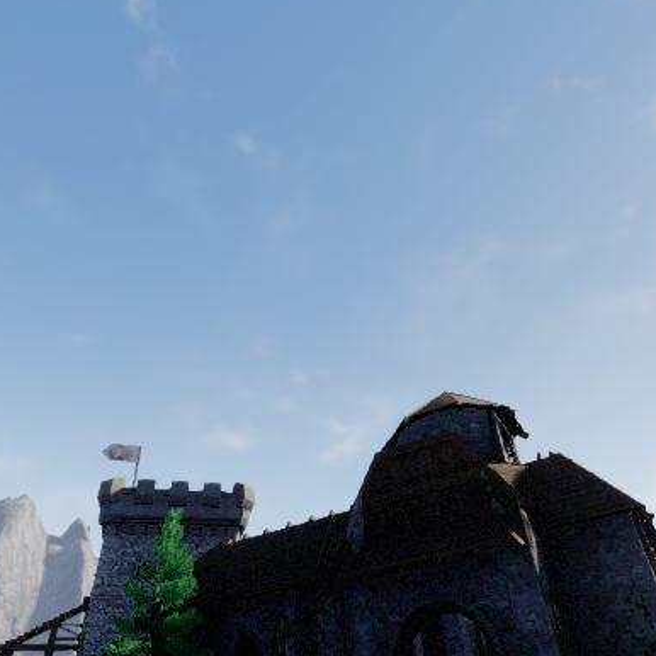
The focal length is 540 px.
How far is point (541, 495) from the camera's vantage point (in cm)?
1993

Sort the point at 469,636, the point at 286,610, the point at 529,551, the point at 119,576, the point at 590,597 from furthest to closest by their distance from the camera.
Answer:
the point at 119,576
the point at 469,636
the point at 286,610
the point at 590,597
the point at 529,551

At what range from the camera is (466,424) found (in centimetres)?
2326

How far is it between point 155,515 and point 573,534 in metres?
33.2

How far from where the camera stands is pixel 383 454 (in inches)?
803

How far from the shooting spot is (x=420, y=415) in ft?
78.9

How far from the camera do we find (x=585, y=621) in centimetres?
1697

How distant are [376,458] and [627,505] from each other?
27.8 feet

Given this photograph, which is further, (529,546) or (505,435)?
(505,435)

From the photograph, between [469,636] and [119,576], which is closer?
[469,636]

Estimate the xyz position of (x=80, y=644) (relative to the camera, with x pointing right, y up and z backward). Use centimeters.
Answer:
(-1630, -2134, -3726)

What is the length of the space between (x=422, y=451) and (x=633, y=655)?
8378 mm

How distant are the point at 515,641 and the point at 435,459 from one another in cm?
587

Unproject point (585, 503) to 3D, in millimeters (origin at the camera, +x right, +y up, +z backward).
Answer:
(8834, -6183, -18522)

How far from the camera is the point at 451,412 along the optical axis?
23.7m

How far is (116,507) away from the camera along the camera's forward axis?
1669 inches

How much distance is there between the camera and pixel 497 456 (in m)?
22.5

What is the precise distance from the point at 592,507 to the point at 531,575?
4111mm

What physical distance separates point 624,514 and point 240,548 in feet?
56.8

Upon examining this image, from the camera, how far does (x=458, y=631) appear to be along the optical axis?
77.2ft

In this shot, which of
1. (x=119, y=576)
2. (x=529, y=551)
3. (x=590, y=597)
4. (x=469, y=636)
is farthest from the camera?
(x=119, y=576)

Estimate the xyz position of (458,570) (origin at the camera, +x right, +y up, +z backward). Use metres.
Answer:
(4.04, -7.61, -16.88)

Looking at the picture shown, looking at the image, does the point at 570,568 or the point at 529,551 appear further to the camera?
the point at 570,568
